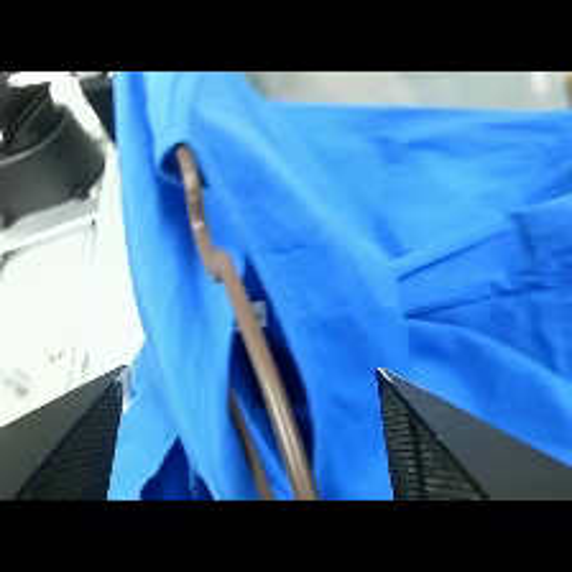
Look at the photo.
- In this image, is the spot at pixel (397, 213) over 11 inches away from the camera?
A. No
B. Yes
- B. Yes
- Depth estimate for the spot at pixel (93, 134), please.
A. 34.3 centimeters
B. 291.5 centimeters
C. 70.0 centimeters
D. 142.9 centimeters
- C. 70.0 centimeters
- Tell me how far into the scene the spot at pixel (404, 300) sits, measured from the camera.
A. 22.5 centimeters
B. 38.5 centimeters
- B. 38.5 centimeters
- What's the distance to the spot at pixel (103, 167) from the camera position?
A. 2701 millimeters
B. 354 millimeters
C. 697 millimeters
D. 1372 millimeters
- C. 697 millimeters
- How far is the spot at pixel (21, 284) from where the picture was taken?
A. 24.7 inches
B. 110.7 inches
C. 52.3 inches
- A. 24.7 inches
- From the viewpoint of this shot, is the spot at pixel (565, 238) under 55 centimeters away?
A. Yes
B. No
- A. Yes
